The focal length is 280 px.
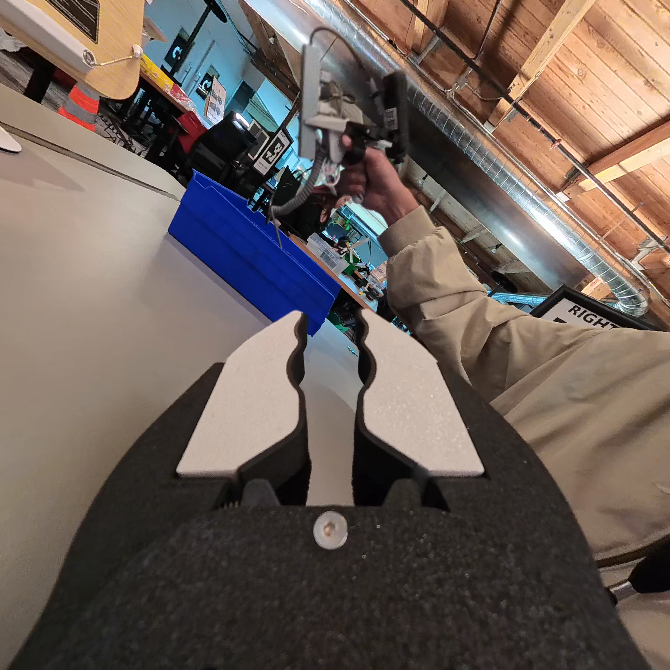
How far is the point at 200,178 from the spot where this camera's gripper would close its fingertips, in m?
0.416

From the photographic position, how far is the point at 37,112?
1.446ft

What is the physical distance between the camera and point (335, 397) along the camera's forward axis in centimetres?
41.7

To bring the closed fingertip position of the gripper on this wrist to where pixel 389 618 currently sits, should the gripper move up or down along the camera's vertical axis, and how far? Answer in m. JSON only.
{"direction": "down", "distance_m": 0.050}

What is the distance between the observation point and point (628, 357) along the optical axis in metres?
0.342

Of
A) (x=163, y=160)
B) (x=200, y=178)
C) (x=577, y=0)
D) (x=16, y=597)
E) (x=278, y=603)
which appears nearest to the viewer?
(x=278, y=603)

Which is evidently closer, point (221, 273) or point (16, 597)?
point (16, 597)

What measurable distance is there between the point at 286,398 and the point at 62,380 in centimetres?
17.0

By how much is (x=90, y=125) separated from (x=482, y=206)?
162.65 inches

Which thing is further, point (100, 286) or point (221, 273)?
point (221, 273)

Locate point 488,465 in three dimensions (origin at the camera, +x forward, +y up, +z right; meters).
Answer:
(0.063, -0.029, 0.035)

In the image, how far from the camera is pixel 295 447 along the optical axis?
0.070 meters

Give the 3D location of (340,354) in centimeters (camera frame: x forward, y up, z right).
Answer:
(60.2, -4.1, 1.2)

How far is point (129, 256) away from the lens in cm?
31.5

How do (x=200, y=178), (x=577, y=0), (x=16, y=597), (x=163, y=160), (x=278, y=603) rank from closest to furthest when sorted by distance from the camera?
1. (x=278, y=603)
2. (x=16, y=597)
3. (x=200, y=178)
4. (x=577, y=0)
5. (x=163, y=160)

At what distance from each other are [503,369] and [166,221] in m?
0.607

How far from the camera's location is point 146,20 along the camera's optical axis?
1.872 m

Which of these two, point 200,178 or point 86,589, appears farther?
point 200,178

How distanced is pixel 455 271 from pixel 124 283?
0.462 metres

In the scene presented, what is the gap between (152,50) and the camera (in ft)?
13.574

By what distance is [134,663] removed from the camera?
0.119ft

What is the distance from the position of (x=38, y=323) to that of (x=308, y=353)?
331 mm

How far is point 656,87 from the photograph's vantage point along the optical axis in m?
2.308

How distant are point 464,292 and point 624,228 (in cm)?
454.0

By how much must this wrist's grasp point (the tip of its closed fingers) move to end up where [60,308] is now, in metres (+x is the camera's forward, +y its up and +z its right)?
(0.058, 0.009, -0.195)

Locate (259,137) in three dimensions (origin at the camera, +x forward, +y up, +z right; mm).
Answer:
(2994, 2106, -801)

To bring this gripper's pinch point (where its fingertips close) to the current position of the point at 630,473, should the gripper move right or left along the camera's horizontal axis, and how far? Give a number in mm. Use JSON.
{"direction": "right", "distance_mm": 295}
